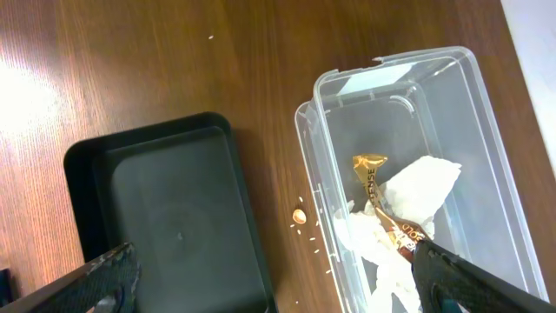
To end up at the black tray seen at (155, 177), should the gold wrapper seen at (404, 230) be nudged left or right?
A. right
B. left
B

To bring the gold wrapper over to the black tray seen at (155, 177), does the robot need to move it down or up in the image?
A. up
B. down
A

